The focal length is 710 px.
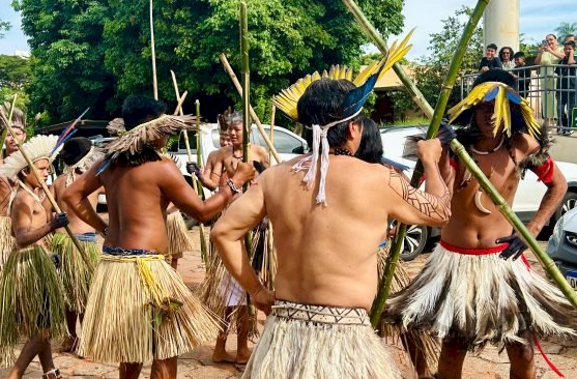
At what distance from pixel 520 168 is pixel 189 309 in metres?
1.94

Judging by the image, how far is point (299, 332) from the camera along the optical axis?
2.65 meters

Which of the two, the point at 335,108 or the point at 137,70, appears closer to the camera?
the point at 335,108

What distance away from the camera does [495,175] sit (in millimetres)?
3778

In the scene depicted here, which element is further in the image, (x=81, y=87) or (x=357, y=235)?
(x=81, y=87)

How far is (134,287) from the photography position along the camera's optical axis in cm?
380

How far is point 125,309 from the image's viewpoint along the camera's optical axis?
3.78 meters

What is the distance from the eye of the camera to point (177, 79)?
1975cm

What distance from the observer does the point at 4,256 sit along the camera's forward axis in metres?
5.96

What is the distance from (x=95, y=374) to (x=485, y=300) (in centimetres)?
307

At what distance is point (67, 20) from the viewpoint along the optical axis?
26.7 metres

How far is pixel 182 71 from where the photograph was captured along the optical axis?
19861mm

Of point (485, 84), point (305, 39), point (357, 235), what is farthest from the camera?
point (305, 39)

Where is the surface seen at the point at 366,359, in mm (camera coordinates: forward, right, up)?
(2605, 286, -627)

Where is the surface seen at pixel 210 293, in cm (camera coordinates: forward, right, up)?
(520, -57, -76)

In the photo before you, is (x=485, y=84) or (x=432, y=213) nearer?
(x=432, y=213)

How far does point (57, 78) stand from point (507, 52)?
1827 cm

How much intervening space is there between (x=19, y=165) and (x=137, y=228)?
1576 millimetres

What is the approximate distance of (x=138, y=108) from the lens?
3.93m

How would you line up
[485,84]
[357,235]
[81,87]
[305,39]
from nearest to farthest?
[357,235], [485,84], [305,39], [81,87]

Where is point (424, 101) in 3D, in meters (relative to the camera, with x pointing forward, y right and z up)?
(2.87, 0.55, 0.35)

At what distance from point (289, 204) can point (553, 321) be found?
68.2 inches

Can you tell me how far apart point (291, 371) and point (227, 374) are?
2.64m
